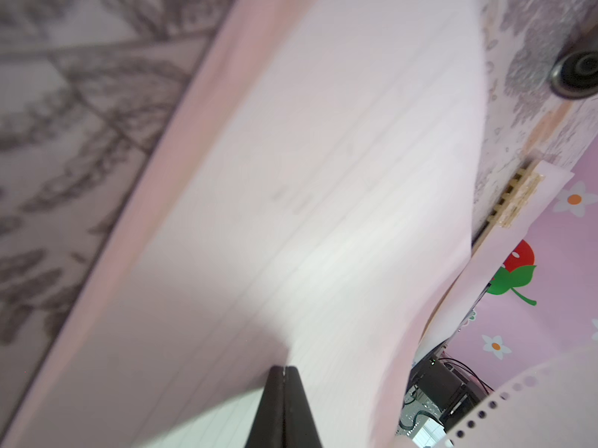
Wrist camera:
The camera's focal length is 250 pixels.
The camera sees the spot at <568, 51> at a depth of 128mm.
When the spot at <568, 198> and the spot at <110, 17> are compared by distance to the camera, the closer is the spot at <110, 17>.
The distance from the spot at <569, 80> to the spot at <110, 17> is 189mm.
The camera's distance to the spot at <433, 396> comes out to 466mm.
The straight-line distance between the spot at <568, 51> and the spot at <568, 198> is 535mm.
